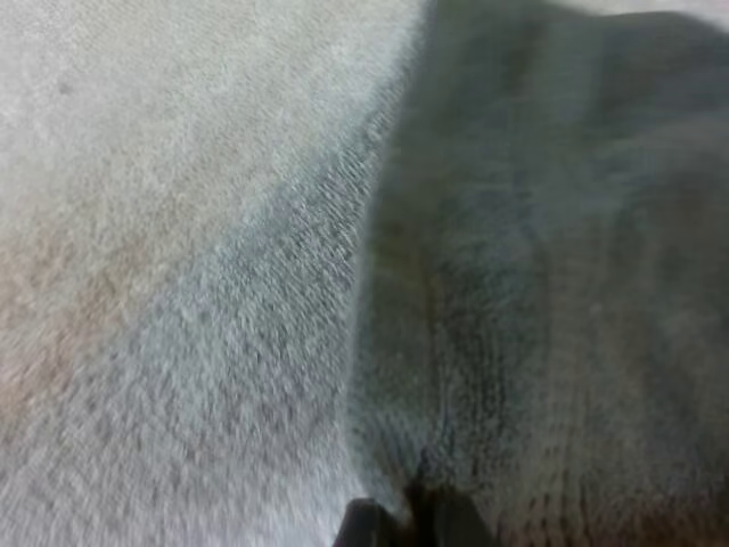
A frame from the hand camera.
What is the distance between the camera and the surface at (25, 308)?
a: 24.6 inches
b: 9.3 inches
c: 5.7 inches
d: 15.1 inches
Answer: b: 9.3 inches
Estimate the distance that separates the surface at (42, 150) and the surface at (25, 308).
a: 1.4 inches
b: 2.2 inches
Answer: b: 2.2 inches
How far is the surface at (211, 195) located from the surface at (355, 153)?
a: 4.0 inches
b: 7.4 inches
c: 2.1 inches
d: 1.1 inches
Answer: c: 2.1 inches
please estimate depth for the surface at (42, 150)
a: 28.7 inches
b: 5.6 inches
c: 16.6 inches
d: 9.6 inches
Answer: d: 9.6 inches
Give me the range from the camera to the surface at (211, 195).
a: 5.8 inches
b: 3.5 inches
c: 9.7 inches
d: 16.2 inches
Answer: c: 9.7 inches
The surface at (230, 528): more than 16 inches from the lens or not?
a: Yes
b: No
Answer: b: No
